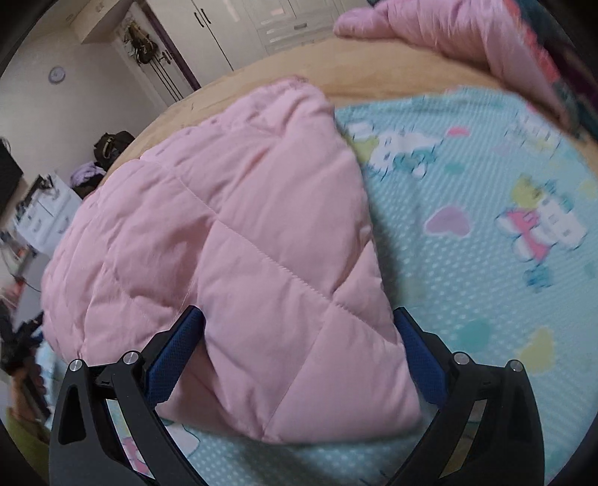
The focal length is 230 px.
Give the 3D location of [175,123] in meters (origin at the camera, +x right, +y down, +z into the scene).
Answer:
(-0.452, -0.452, 0.673)

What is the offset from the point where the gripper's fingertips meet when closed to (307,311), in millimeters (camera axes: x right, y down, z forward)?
(3, -11, -41)

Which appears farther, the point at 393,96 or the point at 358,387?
the point at 393,96

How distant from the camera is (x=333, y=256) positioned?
0.096m

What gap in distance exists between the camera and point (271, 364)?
81 millimetres

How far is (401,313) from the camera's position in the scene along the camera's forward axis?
96mm

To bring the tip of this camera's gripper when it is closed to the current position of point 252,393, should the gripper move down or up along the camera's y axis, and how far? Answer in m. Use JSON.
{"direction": "down", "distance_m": 0.025}

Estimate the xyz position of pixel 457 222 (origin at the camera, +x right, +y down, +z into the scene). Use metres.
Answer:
(0.108, -0.015, 0.127)

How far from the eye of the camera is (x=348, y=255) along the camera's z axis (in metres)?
0.096

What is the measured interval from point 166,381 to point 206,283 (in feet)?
0.173

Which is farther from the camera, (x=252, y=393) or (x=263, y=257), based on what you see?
(x=263, y=257)

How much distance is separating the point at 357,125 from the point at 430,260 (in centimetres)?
17.7

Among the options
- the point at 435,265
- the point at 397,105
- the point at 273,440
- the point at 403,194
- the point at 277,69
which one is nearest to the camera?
the point at 273,440

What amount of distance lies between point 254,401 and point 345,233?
0.083m

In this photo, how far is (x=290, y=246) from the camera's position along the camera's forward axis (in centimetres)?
10.1

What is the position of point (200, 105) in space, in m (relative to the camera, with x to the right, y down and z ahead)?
(-0.357, -0.515, 0.676)

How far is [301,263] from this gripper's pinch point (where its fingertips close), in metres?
0.043

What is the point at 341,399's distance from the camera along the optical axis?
0.229 feet

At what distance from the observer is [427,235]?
0.131 meters

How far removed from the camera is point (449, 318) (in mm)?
100

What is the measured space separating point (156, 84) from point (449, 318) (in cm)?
355.1

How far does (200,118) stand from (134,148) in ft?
1.984

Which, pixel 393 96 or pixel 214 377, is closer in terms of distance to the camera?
pixel 214 377

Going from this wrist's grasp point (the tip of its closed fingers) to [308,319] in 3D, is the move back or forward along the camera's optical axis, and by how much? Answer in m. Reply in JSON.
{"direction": "back", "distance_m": 0.043}

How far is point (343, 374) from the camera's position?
0.244 ft

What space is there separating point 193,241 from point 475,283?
0.540ft

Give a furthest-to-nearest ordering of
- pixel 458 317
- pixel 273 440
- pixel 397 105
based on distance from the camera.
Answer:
pixel 397 105, pixel 458 317, pixel 273 440
